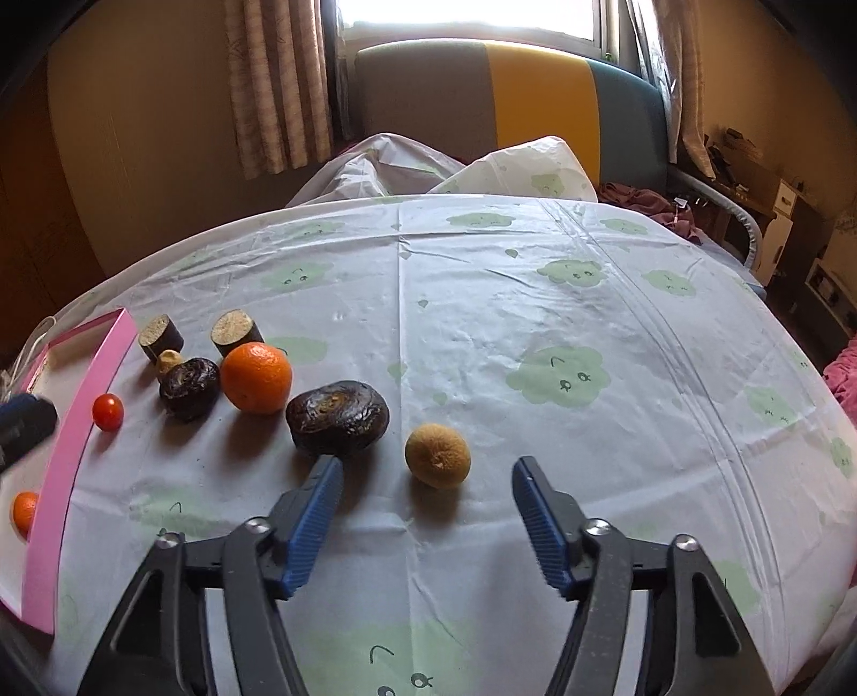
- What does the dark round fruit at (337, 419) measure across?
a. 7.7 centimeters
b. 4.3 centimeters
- b
